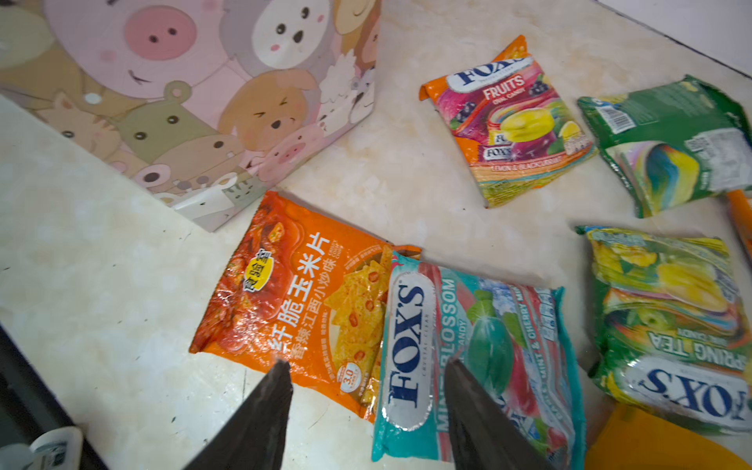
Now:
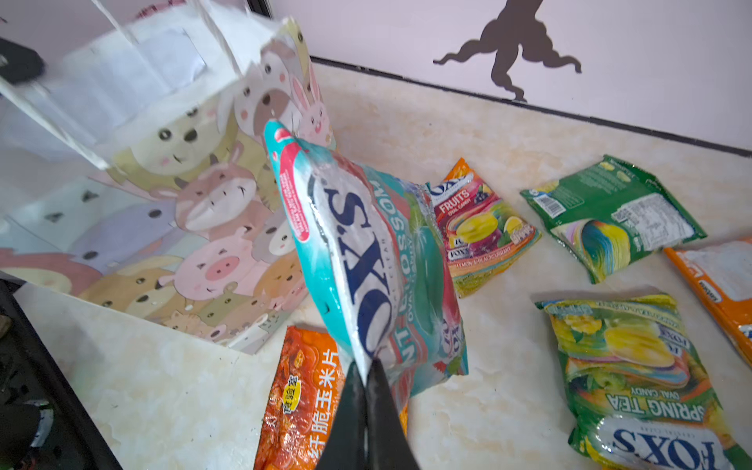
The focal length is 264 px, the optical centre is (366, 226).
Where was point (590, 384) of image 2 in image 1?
[631, 319]
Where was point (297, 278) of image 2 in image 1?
[287, 130]
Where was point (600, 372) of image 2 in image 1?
[645, 308]
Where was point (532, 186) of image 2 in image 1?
[592, 96]
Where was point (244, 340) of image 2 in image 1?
[200, 206]
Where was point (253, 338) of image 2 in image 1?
[212, 208]
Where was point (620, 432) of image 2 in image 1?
[657, 372]
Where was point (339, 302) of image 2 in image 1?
moved
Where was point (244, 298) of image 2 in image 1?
[202, 128]
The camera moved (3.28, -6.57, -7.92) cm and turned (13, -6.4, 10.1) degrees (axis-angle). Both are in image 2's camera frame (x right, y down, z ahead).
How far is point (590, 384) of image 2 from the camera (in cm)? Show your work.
In image 1: (631, 319)
Lens distortion: small, but non-square pixels can throw off triangulation
Depth by eye ≈ 24.3 cm
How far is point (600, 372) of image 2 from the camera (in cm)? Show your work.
In image 1: (645, 308)
Lens distortion: small, but non-square pixels can throw off triangulation
Depth by eye ≈ 24.4 cm
